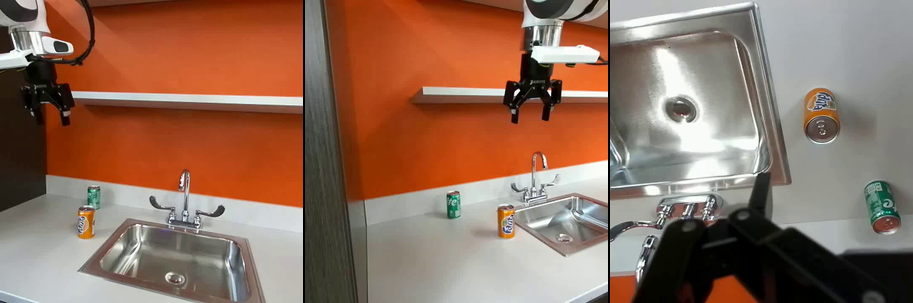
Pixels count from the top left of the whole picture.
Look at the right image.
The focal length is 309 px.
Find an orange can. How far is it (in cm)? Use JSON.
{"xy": [821, 116], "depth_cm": 47.7}
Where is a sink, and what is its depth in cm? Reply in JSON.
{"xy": [714, 93], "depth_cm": 66.7}
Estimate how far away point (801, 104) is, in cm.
56.5
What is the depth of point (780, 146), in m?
0.608
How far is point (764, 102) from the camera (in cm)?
55.5
